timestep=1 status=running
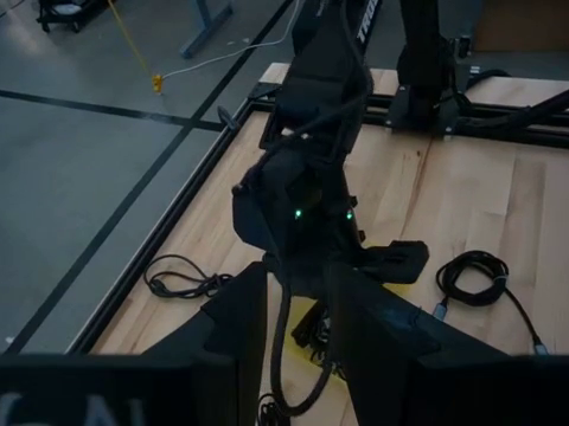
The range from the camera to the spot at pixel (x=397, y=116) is 0.75 metres.
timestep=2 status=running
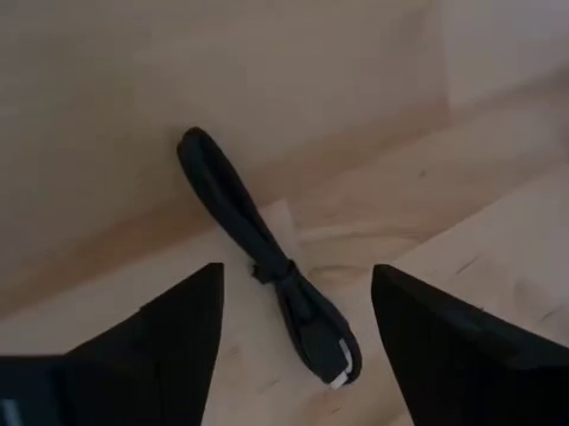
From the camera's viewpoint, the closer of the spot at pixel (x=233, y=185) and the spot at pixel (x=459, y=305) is the spot at pixel (x=459, y=305).
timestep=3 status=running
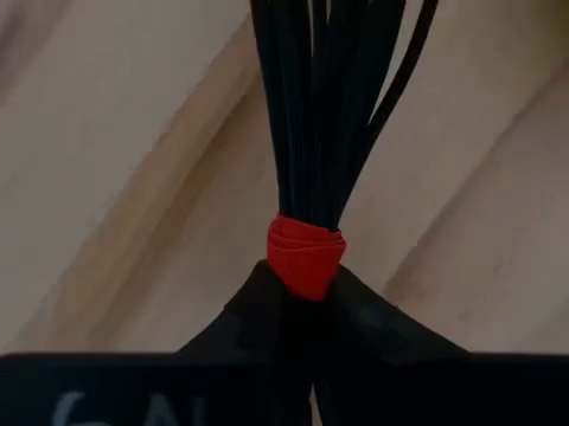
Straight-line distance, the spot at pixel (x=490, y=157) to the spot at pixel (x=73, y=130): 0.14 metres.
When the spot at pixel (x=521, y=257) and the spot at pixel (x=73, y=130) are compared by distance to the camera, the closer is the spot at pixel (x=73, y=130).
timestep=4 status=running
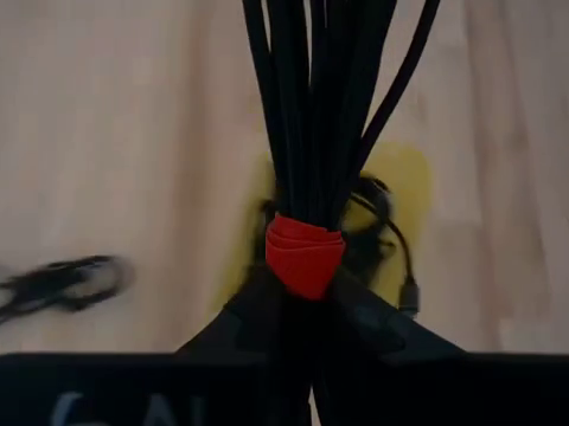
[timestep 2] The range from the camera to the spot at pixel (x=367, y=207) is 0.16 metres.
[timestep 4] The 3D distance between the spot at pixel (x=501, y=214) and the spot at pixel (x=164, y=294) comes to 0.31 metres.
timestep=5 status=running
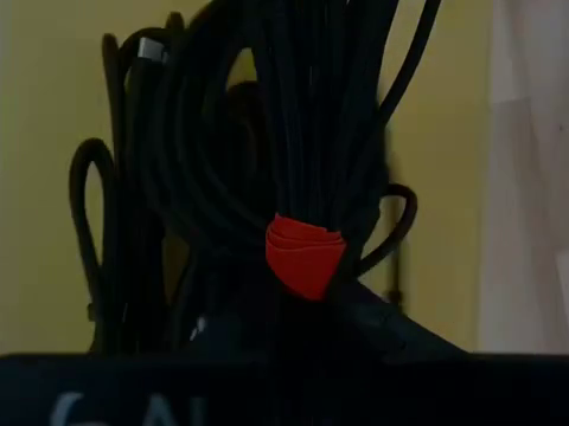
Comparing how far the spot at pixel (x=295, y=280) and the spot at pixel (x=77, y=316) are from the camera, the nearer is the spot at pixel (x=295, y=280).
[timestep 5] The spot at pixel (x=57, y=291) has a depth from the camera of 0.15 metres.
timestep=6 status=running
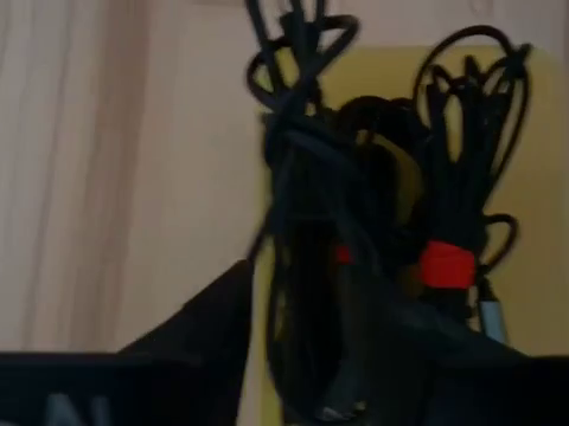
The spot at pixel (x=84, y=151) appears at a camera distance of 0.22 metres.
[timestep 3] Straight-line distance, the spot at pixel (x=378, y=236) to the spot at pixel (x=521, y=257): 0.06 metres.
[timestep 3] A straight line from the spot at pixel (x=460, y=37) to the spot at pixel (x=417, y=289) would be 0.09 metres long.
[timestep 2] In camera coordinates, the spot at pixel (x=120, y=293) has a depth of 0.12 metres.
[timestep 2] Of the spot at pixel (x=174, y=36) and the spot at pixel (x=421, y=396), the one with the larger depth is the spot at pixel (x=174, y=36).
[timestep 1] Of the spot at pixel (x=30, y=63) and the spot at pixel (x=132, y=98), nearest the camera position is the spot at pixel (x=132, y=98).
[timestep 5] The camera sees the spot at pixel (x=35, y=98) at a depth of 0.15 metres.
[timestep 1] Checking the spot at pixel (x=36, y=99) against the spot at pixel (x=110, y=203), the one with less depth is the spot at pixel (x=110, y=203).
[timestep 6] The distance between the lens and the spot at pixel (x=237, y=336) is 0.08 metres.
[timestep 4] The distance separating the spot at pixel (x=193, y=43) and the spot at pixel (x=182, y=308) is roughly 0.27 metres.
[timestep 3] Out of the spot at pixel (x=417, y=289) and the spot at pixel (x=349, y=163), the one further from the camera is the spot at pixel (x=417, y=289).
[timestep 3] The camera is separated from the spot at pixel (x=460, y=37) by 0.13 metres.
